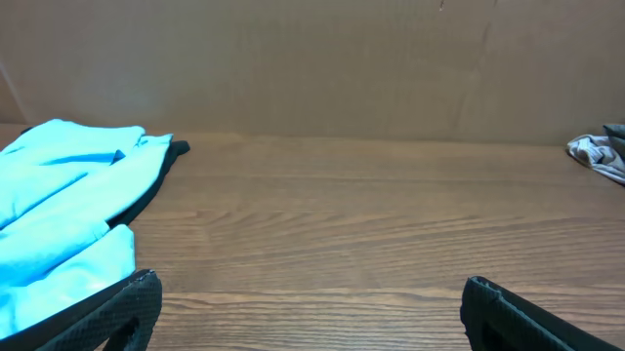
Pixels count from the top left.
Q1. What left-right shift would put the TCP in line with the light blue cloth seen at (x=81, y=170)?
A1. 11.5 in left

Q2. With 5 in more along my pointing direction, would I still be short of the light blue cloth seen at (x=81, y=170)?
A2. Yes

